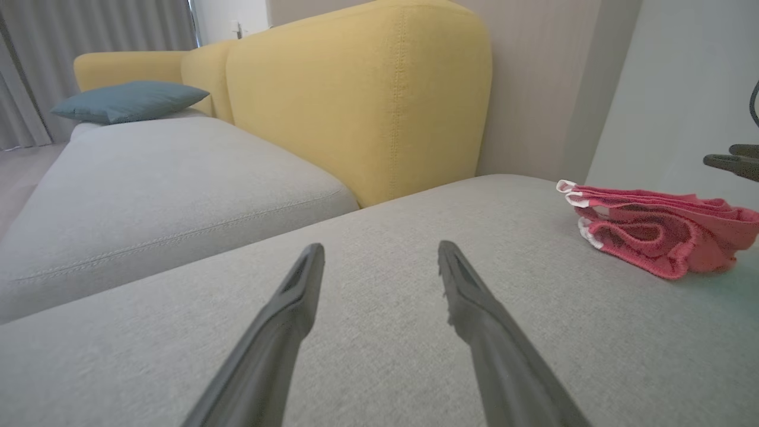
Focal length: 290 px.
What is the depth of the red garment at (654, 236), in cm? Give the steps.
True size ≈ 7.6 cm
Opposite edges: (651, 272), (659, 193)
Apparent size = sqrt((659 - 651)^2 + (272 - 193)^2) = 79 px
Distance = focal length * true size / apparent size = 290 * 7.6 / 79 = 27.9 cm
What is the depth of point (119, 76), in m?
1.92
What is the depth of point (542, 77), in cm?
58.6
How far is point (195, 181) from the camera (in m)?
0.51
